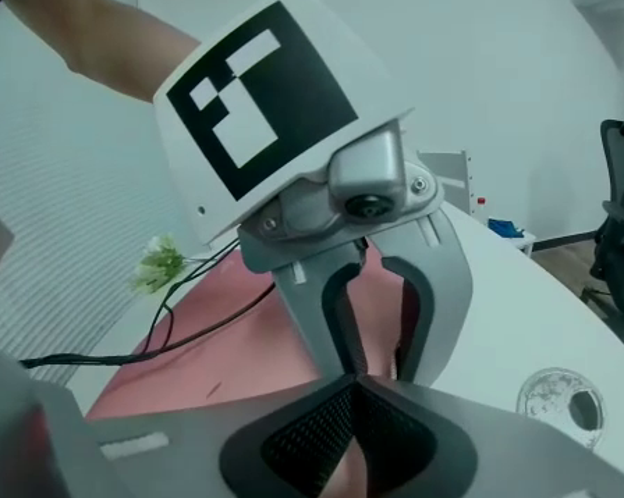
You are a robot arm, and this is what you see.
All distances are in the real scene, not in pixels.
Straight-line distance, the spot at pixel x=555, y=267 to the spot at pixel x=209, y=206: 194.1 centimeters.
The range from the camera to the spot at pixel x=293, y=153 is 7.7 centimeters.
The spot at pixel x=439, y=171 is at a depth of 74.4 centimeters.
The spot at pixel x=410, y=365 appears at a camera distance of 10.1 centimeters.
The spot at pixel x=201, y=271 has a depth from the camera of 47.2 centimeters.
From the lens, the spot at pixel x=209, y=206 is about 8.9 centimeters away.
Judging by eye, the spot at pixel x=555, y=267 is 89.5 centimeters from the camera.
